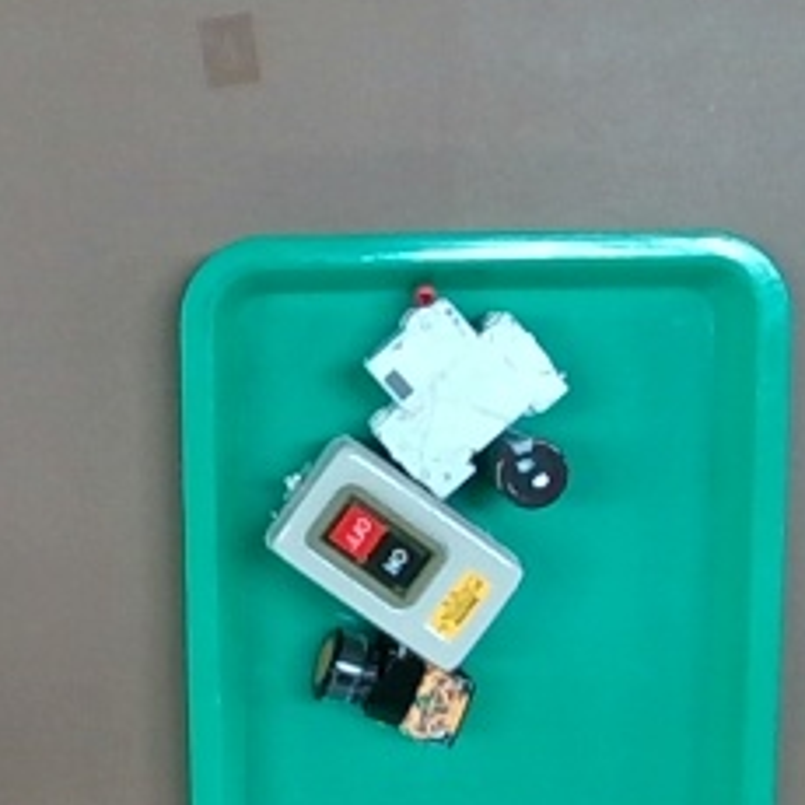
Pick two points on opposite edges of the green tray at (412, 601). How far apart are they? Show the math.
Real size: about 26.2 cm
Edges: (187, 601), (778, 601)
Size in pixels = 778 - 187 = 591 px
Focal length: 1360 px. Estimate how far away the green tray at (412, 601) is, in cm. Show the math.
Depth = focal length * real size / size in pixels = 1360 * 26.2 / 591 = 60.3 cm
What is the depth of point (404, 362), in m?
0.578
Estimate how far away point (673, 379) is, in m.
0.610
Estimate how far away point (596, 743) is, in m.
0.632
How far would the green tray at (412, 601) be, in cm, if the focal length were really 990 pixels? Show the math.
Depth = focal length * real size / size in pixels = 990 * 26.2 / 591 = 43.9 cm
